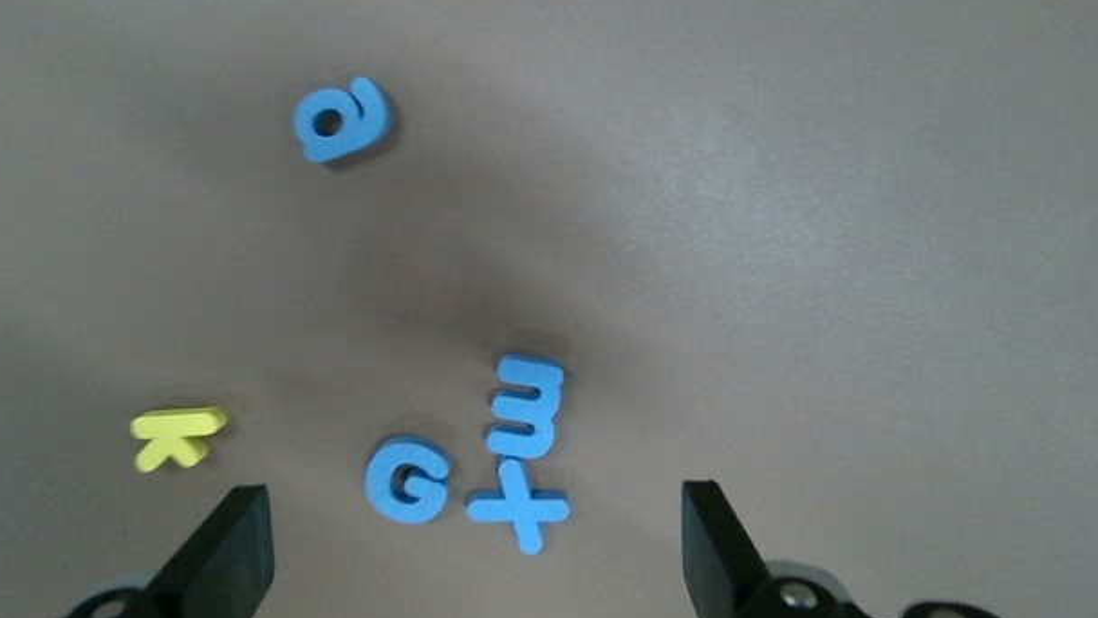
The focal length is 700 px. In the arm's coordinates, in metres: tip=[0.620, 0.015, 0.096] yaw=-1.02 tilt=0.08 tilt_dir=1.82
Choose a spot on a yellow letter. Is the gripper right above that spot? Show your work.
Yellow letter: at (177, 434)
Spot straight below the gripper: (510, 381)
Offset right in the picture ≈ -0.126 m
Offset up in the picture ≈ -0.021 m
Picture right, in the arm's axes = (cos(yaw), sin(yaw)) = (cos(-1.02), sin(-1.02)) = (0.523, -0.852)
Picture up, in the arm's axes = (-sin(yaw), cos(yaw)) = (0.852, 0.523)
Move = offset right × picture right + offset up × picture up = -0.126 × (0.523, -0.852) + (-0.021) × (0.852, 0.523) = (-0.084, 0.096) m
Goal = tip + move = (0.620, 0.015) + (-0.084, 0.096) = (0.536, 0.111) m
Distance to move = √((-0.084)² + 0.096²) = 0.128 m
Lined up (within 0.02 m)? 0.128 ≥ 0.02, so no
